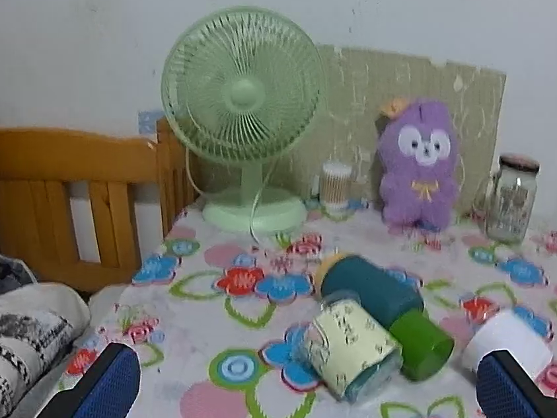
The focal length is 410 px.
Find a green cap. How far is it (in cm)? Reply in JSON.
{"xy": [424, 342], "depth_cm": 33.2}
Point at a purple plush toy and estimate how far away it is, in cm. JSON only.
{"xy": [417, 143], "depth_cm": 64.5}
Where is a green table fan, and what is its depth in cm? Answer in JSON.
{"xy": [244, 83], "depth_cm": 47.9}
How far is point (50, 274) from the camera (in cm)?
82.9
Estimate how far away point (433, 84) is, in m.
0.677
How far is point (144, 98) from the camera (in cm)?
69.6
